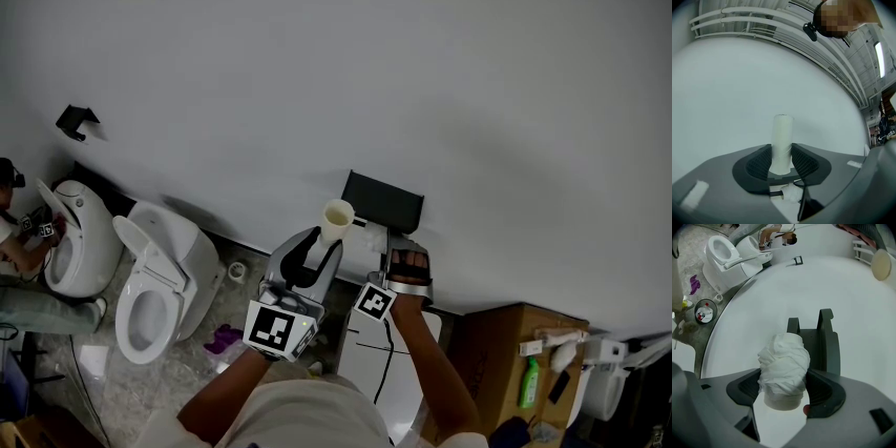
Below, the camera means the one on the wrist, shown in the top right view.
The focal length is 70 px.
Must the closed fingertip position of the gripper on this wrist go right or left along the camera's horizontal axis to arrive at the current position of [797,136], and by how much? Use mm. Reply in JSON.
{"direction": "right", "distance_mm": 66}

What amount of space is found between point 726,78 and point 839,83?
2.29 metres

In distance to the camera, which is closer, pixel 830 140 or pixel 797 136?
pixel 797 136

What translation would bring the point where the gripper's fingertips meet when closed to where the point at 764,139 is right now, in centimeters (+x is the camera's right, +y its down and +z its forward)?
(-9.0, 6.5, 15.3)

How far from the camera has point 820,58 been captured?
97.8 cm

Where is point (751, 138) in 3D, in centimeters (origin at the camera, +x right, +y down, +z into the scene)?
(-13.5, 10.7, 24.3)

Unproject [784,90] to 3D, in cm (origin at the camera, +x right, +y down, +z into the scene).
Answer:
(0.8, -14.9, 44.0)

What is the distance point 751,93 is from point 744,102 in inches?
2.69

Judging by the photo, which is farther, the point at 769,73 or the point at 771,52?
the point at 771,52

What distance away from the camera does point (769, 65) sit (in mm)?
501

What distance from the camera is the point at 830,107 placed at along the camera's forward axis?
2.047 ft

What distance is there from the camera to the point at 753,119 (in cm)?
27.7

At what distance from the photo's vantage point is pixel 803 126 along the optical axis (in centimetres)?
38.1

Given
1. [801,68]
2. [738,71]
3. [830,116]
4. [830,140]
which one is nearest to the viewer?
[738,71]

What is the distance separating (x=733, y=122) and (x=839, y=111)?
106.4 cm

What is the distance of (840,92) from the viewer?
3.751ft

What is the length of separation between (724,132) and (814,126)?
0.50 m

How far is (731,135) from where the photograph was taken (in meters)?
0.21

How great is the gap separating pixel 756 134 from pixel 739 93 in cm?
22.1

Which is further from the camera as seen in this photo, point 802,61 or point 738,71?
point 802,61

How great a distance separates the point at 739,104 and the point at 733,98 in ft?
0.18

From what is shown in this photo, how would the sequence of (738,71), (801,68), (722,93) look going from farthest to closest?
(801,68) → (738,71) → (722,93)

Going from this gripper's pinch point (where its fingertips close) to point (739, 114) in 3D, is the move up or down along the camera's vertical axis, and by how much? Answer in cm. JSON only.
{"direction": "up", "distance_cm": 3.9}

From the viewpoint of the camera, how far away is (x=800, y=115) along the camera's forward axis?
40.2 cm

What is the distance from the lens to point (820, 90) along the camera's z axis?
0.68 meters

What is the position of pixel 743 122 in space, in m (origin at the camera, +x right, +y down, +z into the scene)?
(-0.175, 0.044, 0.253)

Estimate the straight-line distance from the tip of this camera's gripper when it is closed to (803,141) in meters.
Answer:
0.27
